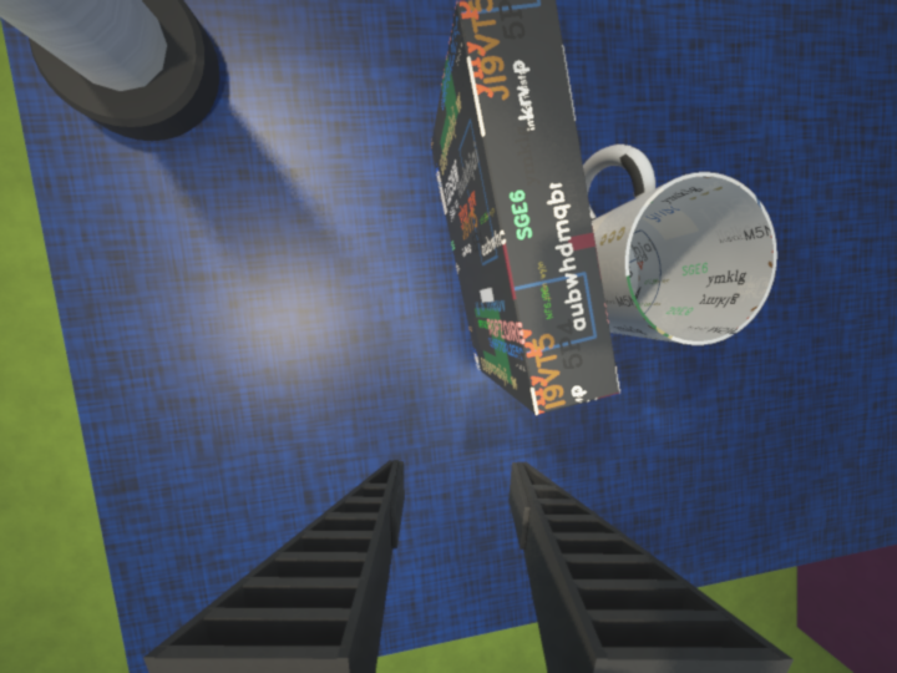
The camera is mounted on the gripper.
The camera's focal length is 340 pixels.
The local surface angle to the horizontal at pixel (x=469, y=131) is 90 deg.
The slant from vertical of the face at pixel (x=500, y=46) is 90 deg.
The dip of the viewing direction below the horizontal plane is 81 deg.
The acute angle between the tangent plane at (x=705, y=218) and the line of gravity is 1 deg.
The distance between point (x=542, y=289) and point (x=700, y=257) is 6 inches.
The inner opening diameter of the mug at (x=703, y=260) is 3 inches.
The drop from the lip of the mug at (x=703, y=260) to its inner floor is 4 inches.
